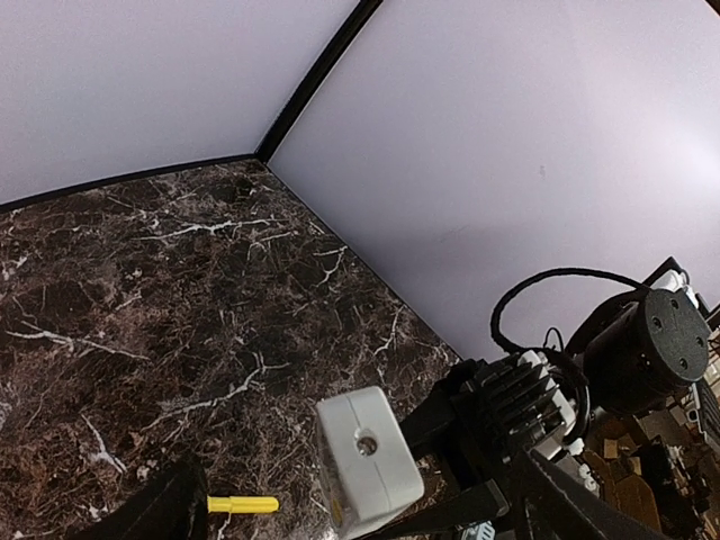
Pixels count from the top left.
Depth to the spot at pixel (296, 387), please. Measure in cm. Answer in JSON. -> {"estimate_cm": 49.6}
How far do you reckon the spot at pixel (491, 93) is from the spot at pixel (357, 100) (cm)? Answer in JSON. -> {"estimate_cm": 28.9}
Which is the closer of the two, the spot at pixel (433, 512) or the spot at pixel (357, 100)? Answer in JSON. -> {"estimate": "spot at pixel (433, 512)"}
